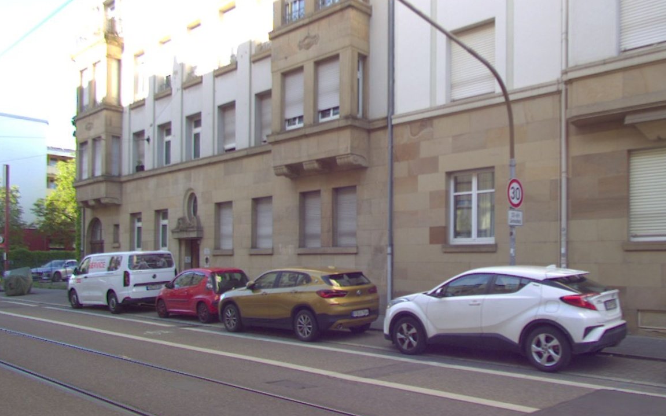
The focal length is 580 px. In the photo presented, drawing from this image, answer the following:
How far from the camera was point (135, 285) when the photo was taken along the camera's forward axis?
1872 centimetres

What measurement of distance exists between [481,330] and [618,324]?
6.76ft

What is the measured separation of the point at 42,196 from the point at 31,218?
2.65 m

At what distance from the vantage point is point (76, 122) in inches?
1203

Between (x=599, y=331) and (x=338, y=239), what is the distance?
33.9 feet

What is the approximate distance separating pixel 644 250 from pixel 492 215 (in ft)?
13.1

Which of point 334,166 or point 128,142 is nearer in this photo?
point 334,166

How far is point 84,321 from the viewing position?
17.0 meters

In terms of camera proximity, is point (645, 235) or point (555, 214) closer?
point (645, 235)

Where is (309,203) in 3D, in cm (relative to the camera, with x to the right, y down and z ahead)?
(-70, -13, 1872)

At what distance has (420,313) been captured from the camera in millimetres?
9879

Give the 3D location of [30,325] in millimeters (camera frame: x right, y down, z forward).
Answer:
(-7798, 2988, 15583)

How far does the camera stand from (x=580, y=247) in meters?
11.8

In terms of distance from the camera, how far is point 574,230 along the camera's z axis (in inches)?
470

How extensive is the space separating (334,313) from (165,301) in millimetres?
7340

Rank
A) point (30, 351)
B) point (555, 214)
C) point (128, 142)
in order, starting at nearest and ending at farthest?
1. point (30, 351)
2. point (555, 214)
3. point (128, 142)

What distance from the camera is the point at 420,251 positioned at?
1495 centimetres

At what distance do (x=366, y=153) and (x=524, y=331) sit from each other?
888 centimetres

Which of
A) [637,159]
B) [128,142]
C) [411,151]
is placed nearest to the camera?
[637,159]

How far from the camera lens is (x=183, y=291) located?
16.4 meters

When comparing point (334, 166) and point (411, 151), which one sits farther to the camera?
point (334, 166)

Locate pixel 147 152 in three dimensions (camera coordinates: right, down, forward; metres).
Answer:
(-8.09, -2.33, 26.50)

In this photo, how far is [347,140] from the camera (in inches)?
637
